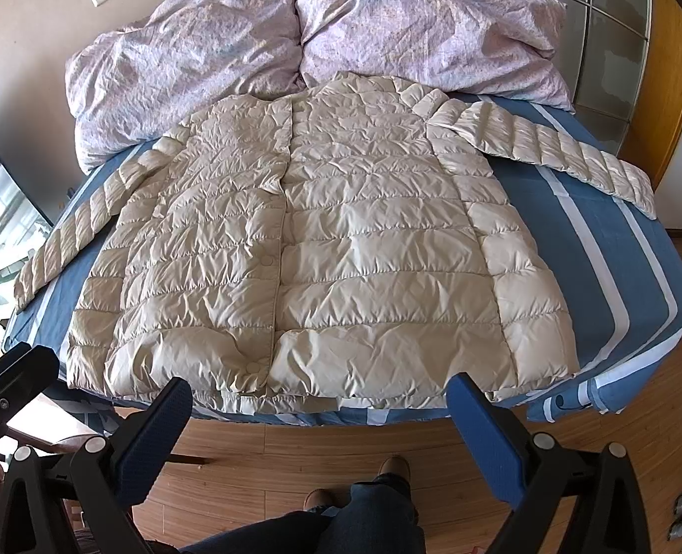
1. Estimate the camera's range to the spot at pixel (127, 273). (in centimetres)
about 31.0 cm
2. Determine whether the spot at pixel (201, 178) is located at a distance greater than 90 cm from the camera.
nope
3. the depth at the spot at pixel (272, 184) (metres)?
about 0.338 m
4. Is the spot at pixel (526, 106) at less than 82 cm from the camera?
yep
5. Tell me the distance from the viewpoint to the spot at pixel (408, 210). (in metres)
about 0.289 m
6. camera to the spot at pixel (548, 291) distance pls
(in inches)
about 8.7 in
